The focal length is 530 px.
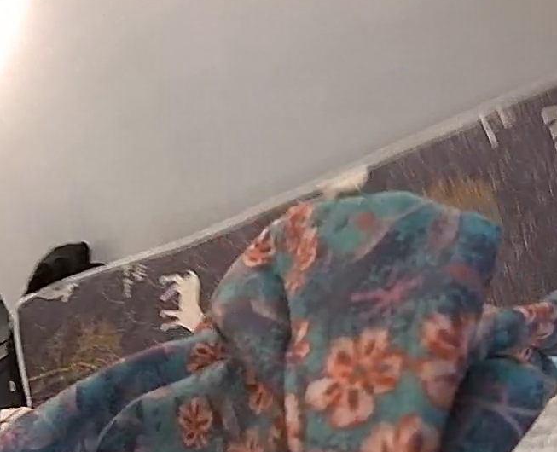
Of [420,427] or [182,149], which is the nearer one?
[420,427]

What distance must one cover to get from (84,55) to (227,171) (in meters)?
0.59

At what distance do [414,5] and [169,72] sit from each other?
63.7cm

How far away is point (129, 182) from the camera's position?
1449 millimetres

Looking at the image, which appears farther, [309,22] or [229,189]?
[229,189]

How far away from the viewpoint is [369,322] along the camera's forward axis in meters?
0.10

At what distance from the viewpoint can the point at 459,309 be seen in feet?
0.29

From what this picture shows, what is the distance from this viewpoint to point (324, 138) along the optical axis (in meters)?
1.20

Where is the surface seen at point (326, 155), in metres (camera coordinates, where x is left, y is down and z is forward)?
(-0.107, -0.163, 1.203)

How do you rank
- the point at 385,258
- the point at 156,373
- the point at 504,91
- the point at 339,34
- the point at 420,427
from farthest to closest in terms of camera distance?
1. the point at 339,34
2. the point at 504,91
3. the point at 156,373
4. the point at 385,258
5. the point at 420,427

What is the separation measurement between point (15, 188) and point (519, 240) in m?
1.58

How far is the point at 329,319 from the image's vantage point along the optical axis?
105 mm

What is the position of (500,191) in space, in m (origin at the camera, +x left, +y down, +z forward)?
(-0.397, -0.070, 0.892)

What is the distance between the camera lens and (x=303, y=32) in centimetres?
115.6

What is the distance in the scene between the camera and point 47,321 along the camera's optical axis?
4.692 feet

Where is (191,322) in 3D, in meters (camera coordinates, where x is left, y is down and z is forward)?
(0.208, 0.224, 1.219)

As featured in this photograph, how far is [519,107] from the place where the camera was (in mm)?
951

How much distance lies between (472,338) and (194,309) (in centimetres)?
117.9

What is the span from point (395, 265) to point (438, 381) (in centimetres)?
2.8

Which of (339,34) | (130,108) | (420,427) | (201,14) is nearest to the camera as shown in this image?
(420,427)

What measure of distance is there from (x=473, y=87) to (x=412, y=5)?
8.81 inches

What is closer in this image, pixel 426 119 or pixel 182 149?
pixel 426 119

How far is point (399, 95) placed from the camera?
3.619 feet
